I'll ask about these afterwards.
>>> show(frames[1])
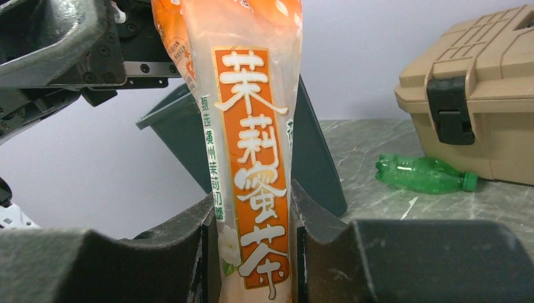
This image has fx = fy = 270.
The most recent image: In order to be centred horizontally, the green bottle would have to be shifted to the left.
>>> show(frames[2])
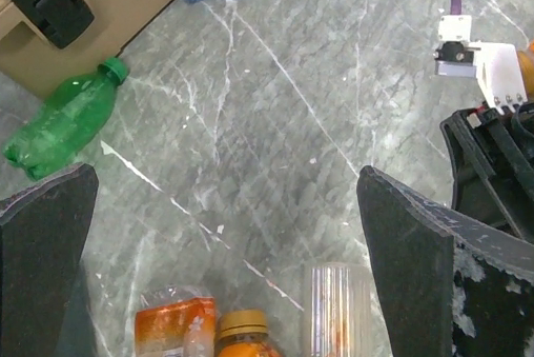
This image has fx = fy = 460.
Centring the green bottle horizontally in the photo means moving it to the right.
